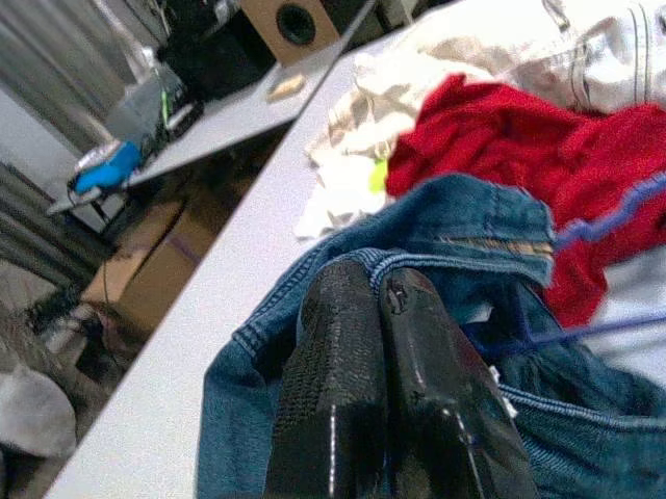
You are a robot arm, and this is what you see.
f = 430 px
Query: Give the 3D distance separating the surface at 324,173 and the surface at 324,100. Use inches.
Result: 11.7 inches
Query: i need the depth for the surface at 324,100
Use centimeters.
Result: 79.5 centimeters
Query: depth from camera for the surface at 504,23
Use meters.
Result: 0.396 meters
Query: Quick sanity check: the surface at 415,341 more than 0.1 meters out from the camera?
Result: no
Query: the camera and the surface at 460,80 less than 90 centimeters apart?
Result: yes
